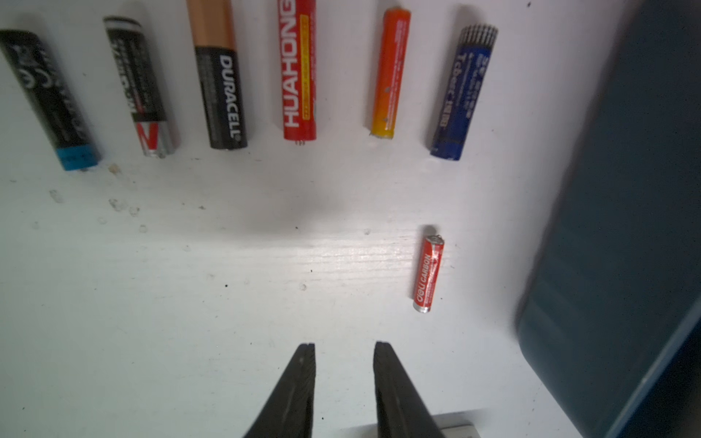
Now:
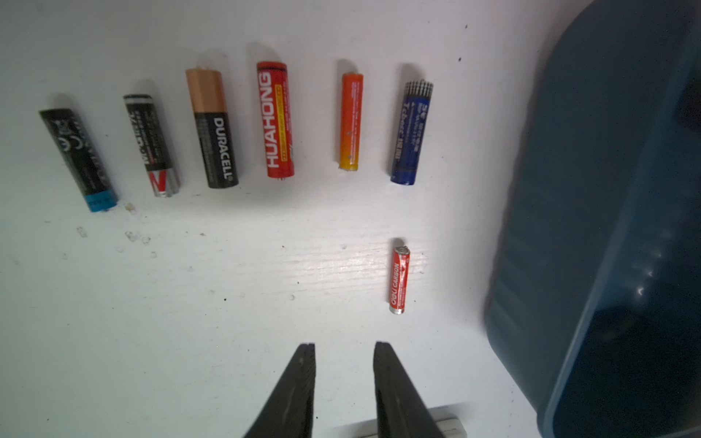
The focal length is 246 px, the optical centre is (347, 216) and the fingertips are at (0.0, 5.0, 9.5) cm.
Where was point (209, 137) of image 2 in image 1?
[212, 81]
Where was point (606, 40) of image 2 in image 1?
out of view
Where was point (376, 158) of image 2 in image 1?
[414, 127]
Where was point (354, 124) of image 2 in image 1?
[395, 78]
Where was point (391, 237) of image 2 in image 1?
[423, 224]
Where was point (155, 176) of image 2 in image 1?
[144, 129]
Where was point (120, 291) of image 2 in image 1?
[104, 270]
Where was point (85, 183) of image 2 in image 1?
[55, 133]
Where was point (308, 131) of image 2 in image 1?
[335, 86]
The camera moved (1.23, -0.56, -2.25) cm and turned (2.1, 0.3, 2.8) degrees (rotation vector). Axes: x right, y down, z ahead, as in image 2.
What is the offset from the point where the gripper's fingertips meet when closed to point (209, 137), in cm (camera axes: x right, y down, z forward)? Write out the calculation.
In image 1: (212, 81)
Lens distortion: small
Corrected for the turn = (212, 81) rotated by (-2.1, -0.3, -2.8) degrees = (207, 99)
Shift in y = 99 − 137 = -38 px
Pixels from centre = 99 − 216 = -117 px
Depth = (focal length × move down − pixels from centre × move ahead) / shift = (246 × (-0.56) − (-117) × (-2.25)) / (-38) = (-137.76 − 263.25) / (-38) = -401.01 / (-38) = 10.6 cm
Right of the camera ≈ -6.0 cm
Down from the camera ≈ -3.2 cm
Offset = (right, down, depth) − fingertips = (-6.0, -3.2, 10.6) − (0.0, 5.0, 9.5) = (-6.0, -8.2, 1.1) cm
Would closing now pinch that exact spot? no
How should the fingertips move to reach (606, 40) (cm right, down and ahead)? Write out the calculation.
In image 1: out of view, so can't triangulate
Depth ≈ 9.8 cm
Right of the camera ≈ 10.4 cm
Down from the camera ≈ -6.6 cm
Offset = (right, down, depth) − fingertips = (10.4, -6.6, 9.8) − (0.0, 5.0, 9.5) = (10.4, -11.6, 0.3) cm
Would closing now pinch that exact spot? no
